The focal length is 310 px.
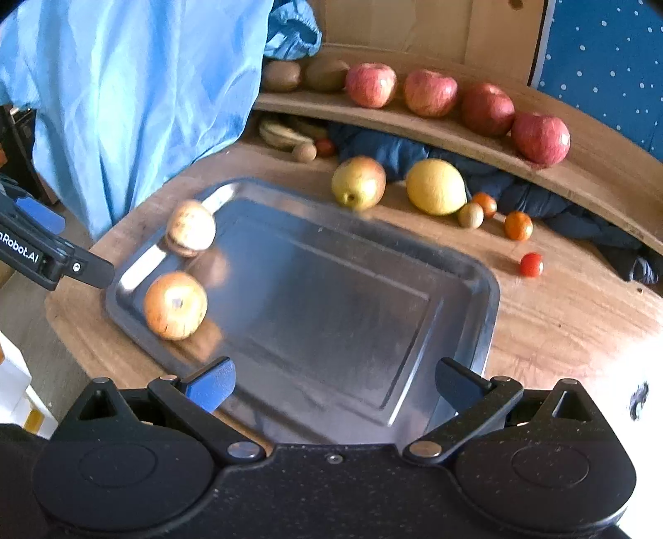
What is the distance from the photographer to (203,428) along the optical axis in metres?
0.062

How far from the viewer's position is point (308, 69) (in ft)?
1.134

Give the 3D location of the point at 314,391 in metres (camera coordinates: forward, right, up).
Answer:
(0.196, -0.014, -0.070)

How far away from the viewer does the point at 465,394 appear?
0.098 m

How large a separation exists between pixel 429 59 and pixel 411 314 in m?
0.329

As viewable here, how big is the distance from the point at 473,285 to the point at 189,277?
0.747 feet

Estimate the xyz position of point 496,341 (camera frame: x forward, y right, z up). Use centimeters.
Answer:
(21.9, 12.7, -4.3)

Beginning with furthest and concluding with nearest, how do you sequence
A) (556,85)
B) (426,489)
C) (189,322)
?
1. (556,85)
2. (189,322)
3. (426,489)

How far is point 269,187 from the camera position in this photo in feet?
1.013

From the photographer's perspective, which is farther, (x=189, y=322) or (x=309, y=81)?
(x=309, y=81)

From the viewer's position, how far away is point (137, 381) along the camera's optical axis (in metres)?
0.190

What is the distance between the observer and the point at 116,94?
9.25 inches

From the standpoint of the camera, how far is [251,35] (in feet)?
0.960

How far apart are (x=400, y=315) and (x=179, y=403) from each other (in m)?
0.187

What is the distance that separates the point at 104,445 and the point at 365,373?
0.576 ft

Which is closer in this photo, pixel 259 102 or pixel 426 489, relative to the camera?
pixel 426 489

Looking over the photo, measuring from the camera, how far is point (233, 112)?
1.175 ft

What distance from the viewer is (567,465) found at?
4.1 centimetres

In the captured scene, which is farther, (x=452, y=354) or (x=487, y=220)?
(x=487, y=220)

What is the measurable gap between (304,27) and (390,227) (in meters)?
0.310

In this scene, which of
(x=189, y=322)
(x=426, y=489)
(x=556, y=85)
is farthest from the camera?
(x=556, y=85)

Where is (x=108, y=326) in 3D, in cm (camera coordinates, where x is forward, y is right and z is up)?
(21.5, -19.9, -3.5)

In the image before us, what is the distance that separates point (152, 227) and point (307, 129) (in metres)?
0.241
